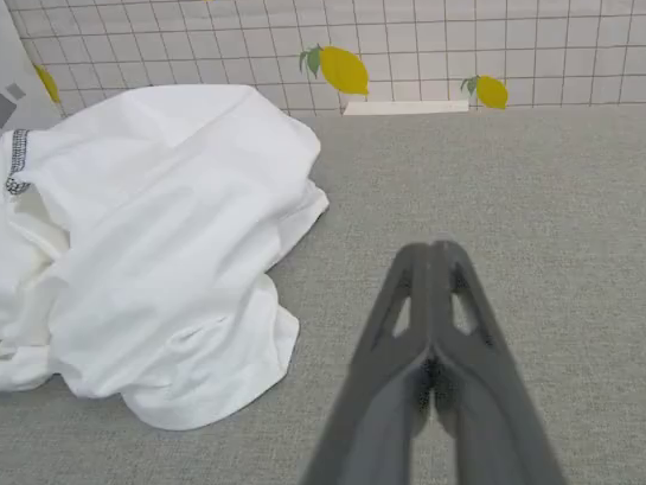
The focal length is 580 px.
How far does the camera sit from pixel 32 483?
279mm

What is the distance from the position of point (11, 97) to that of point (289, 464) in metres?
1.163

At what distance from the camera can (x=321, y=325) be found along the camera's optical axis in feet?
1.015

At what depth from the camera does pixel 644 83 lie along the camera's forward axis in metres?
0.899

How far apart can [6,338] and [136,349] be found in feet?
0.223

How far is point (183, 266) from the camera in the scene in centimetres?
28.2

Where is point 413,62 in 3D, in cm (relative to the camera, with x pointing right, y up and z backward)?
(15.4, 31.0, -96.8)

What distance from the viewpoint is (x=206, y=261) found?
28.4 centimetres

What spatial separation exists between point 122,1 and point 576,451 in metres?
1.028

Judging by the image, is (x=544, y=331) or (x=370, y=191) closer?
(x=544, y=331)

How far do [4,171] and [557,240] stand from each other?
0.304 meters

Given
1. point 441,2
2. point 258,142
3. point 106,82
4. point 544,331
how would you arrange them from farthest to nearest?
point 106,82
point 441,2
point 258,142
point 544,331

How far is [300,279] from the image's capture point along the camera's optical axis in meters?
0.341

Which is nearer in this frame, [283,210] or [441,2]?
[283,210]

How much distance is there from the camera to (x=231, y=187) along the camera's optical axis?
11.79 inches

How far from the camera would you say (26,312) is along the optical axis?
0.287 meters

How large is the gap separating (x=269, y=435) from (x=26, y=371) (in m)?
0.122

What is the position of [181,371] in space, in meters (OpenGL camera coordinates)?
(-0.062, -0.058, -0.276)

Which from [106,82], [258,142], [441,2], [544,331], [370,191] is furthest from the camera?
[106,82]

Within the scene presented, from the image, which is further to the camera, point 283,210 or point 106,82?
point 106,82

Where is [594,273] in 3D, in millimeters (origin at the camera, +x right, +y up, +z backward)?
(146, -17, -296)

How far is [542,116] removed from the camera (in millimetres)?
462

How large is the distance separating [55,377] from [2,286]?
65 millimetres
